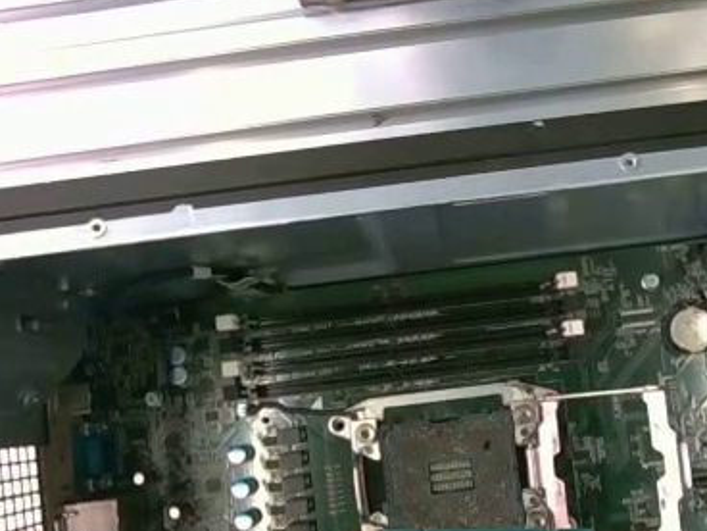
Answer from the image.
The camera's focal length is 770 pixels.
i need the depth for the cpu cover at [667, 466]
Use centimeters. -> 31.4 centimetres.
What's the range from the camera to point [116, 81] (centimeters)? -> 40.1 centimetres.
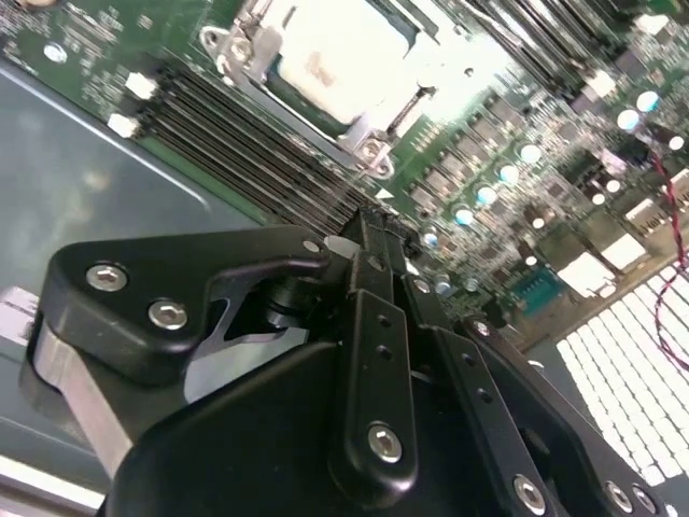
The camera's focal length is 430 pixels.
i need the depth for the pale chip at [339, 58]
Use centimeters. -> 17.2 centimetres.
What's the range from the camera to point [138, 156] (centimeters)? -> 19.9 centimetres.
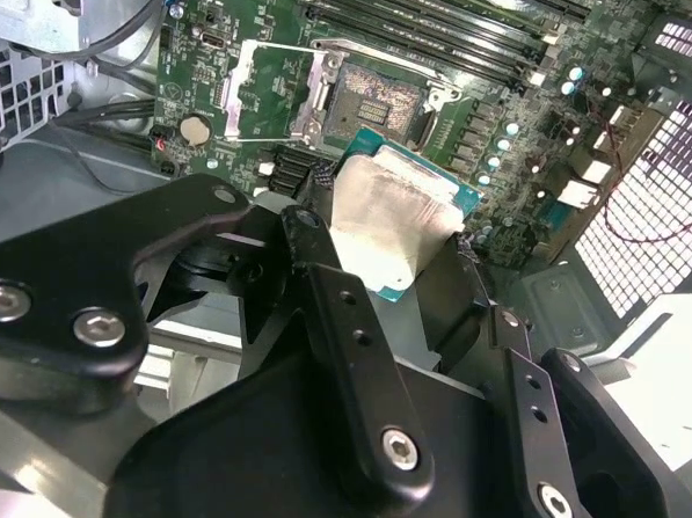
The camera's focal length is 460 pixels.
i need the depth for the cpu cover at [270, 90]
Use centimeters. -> 30.3 centimetres.
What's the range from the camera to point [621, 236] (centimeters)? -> 27.9 centimetres.
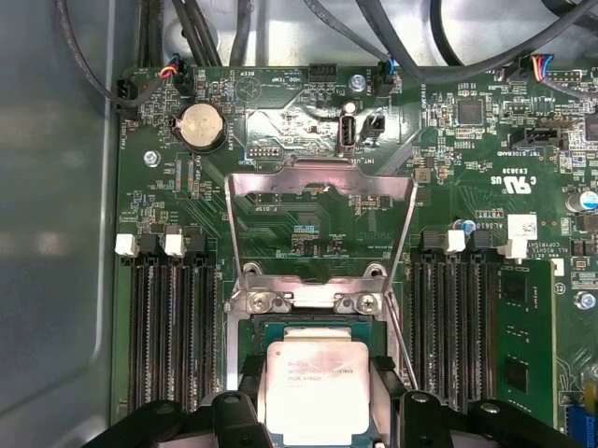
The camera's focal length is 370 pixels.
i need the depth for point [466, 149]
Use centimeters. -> 16.8 centimetres.
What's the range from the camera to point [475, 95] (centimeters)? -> 16.9 centimetres.
